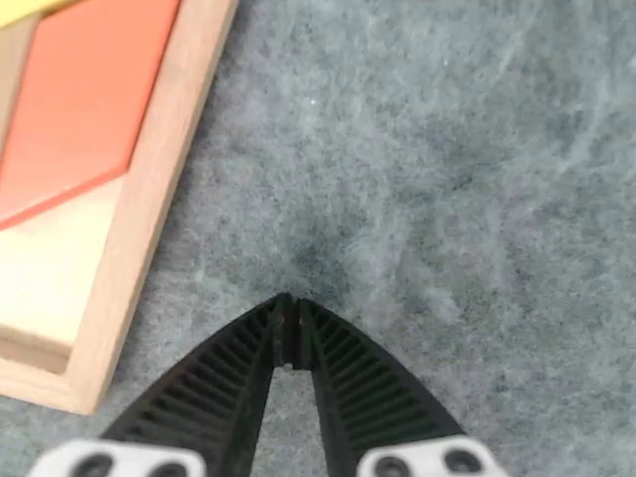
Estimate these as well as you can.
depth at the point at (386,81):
11.4 centimetres.
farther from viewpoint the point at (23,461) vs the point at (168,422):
The point at (23,461).
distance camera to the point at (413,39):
11.2 centimetres.
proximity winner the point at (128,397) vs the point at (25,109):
The point at (25,109).
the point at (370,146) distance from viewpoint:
11.7 centimetres.
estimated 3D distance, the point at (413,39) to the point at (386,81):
1.2 centimetres.
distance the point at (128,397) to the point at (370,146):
9.6 centimetres.
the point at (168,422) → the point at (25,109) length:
7.6 centimetres.
